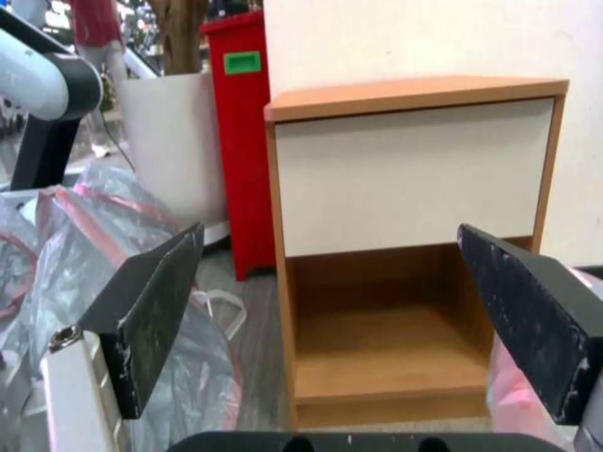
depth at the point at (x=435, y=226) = 43.4 cm
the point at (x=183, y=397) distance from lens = 56.2 cm
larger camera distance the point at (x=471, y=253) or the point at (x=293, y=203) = The point at (x=293, y=203)
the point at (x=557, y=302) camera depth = 7.6 cm
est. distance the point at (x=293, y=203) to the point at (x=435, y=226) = 20.2 cm
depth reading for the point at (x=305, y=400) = 53.7 cm
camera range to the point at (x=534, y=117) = 39.1 cm
